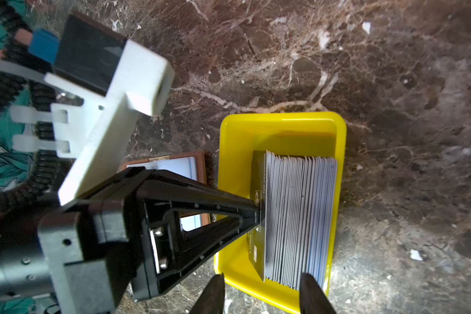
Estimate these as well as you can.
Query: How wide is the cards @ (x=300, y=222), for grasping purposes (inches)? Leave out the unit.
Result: 1.9
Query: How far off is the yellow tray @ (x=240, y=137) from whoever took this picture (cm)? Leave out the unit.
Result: 16.9
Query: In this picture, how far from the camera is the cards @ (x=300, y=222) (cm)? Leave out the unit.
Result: 12.9
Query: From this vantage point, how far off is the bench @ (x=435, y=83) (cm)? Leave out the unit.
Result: 12.8
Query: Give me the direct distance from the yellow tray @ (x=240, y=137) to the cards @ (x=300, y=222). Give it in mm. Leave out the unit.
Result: 84
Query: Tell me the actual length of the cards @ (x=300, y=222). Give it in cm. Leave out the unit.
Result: 8.5
